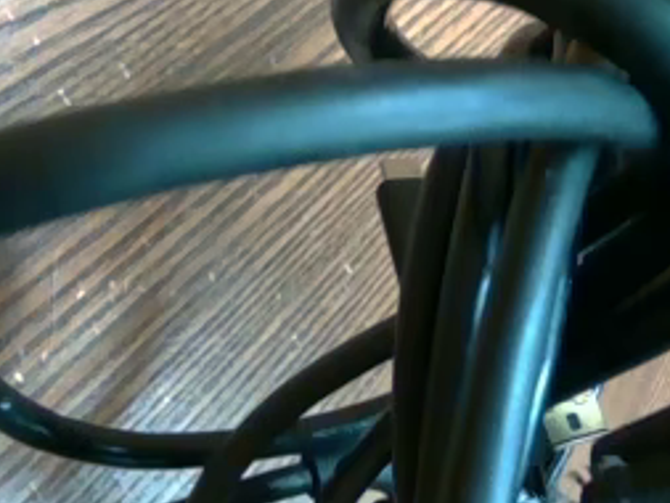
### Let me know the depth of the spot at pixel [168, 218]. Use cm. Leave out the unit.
17.0

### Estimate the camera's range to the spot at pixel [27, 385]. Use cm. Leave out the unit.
15.2

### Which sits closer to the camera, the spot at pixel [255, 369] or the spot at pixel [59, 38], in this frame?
spot at pixel [59, 38]

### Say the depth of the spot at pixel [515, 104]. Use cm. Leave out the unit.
5.3

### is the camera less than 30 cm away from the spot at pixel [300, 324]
yes

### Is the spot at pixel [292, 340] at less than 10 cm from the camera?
no

